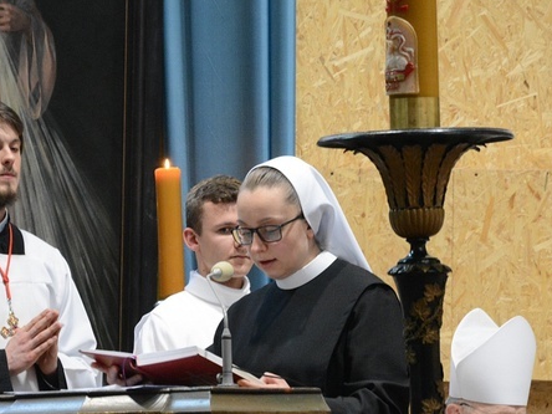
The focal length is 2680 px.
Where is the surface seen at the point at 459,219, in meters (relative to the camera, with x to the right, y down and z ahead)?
(0.77, 0.05, 11.20)

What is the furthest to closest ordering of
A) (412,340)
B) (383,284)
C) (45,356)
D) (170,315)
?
1. (170,315)
2. (45,356)
3. (383,284)
4. (412,340)

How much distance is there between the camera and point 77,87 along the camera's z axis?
37.8 feet

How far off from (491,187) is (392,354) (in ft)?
17.1

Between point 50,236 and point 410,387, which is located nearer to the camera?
point 410,387

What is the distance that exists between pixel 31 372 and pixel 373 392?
2.60m

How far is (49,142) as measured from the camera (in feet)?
37.7

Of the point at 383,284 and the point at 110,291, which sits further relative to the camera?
the point at 110,291

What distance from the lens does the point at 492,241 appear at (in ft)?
36.8

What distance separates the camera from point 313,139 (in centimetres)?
1132

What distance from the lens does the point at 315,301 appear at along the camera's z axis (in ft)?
21.0

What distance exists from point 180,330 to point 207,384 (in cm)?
392

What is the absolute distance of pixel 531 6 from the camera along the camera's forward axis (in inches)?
453

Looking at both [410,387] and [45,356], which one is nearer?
[410,387]

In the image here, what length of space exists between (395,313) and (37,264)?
2884 mm

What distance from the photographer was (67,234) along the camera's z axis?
37.6 ft

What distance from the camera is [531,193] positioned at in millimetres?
11241

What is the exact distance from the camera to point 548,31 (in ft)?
37.7

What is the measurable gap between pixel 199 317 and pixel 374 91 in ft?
6.33

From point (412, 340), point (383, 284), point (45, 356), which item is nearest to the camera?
point (412, 340)

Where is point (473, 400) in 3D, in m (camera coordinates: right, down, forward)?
(0.69, 0.68, 9.33)

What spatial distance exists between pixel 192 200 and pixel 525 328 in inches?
51.2

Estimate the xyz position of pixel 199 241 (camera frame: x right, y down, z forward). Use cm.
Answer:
(-28, 13, 979)
